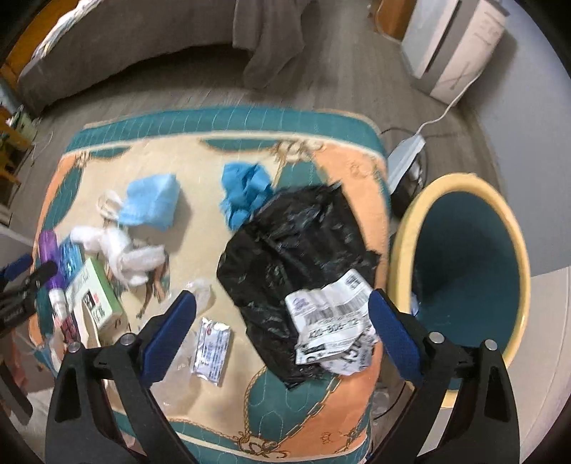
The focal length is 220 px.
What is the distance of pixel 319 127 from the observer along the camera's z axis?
217mm

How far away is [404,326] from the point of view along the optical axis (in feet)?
0.239

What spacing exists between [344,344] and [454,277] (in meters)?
0.316

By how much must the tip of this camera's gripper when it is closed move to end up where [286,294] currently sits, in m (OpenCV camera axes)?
(0.002, 0.004, 0.014)

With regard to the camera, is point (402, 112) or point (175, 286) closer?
point (175, 286)

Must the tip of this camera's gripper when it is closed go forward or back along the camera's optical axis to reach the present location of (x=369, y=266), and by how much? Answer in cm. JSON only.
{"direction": "forward", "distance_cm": 2.2}

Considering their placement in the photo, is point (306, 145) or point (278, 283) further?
point (306, 145)

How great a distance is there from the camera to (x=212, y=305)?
177 millimetres

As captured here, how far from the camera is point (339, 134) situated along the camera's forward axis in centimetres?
21.7

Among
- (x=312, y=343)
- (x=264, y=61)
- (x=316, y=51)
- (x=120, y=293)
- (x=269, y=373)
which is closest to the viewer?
(x=312, y=343)

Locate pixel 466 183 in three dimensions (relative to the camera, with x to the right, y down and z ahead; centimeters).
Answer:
(21.1, -5.7, 18.0)

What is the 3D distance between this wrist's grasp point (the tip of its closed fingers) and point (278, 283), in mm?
17

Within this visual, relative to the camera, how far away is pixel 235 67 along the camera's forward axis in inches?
23.69

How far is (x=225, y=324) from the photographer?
6.62 inches

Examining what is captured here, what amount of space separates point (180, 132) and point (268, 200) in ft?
0.526

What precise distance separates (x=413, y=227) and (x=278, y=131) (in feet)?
0.533

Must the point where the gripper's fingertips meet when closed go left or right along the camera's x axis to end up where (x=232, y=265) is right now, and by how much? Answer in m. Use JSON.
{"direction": "left", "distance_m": 0.035}

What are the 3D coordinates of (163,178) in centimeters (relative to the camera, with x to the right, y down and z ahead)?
(-10.7, -5.0, 17.2)

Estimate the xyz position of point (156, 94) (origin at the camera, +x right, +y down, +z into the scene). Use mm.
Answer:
(-450, -497, 570)

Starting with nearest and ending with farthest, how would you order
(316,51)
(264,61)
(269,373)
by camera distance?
(269,373)
(264,61)
(316,51)

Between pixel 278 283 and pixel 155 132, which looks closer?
pixel 278 283

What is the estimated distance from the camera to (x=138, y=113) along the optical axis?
546 mm

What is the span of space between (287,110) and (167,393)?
0.328 m

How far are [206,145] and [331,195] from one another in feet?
0.497

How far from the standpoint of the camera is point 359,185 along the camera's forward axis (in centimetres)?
20.4

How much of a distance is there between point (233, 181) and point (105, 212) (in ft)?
0.590

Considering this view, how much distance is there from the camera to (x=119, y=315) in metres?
0.165
